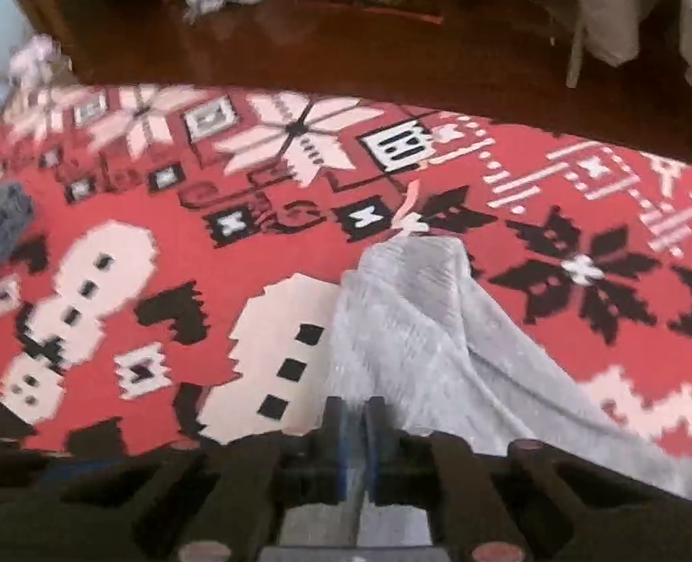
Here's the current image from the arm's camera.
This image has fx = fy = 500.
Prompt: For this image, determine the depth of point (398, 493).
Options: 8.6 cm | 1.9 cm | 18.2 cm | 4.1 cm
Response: 8.6 cm

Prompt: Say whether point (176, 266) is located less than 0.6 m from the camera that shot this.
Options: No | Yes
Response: Yes

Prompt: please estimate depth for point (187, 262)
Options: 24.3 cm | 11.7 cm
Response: 24.3 cm

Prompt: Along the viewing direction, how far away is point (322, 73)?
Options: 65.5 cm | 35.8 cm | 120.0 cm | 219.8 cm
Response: 120.0 cm

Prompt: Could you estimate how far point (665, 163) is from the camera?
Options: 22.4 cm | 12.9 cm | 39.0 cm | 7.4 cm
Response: 22.4 cm

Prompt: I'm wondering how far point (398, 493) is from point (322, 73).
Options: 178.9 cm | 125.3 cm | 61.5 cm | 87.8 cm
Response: 125.3 cm

